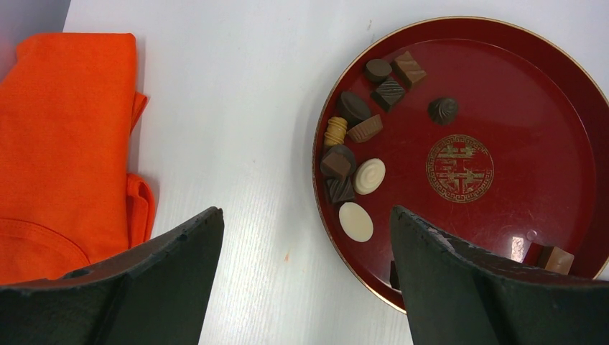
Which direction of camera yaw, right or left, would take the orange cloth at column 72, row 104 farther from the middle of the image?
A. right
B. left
A. right
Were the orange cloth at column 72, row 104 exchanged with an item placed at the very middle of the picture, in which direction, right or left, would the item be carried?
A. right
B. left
B. left
